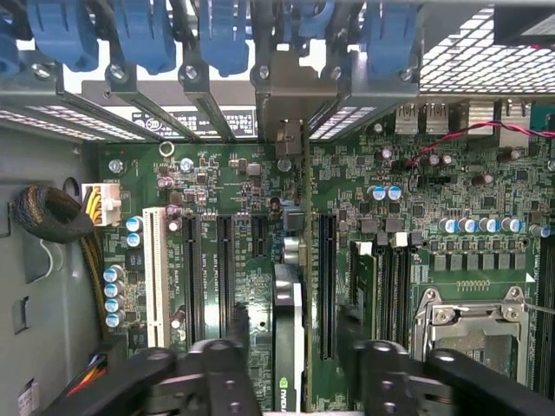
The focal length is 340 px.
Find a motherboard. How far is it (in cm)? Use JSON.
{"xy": [432, 244], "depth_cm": 21.3}
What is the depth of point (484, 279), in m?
0.216
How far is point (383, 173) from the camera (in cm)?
20.8
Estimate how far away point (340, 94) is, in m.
0.101
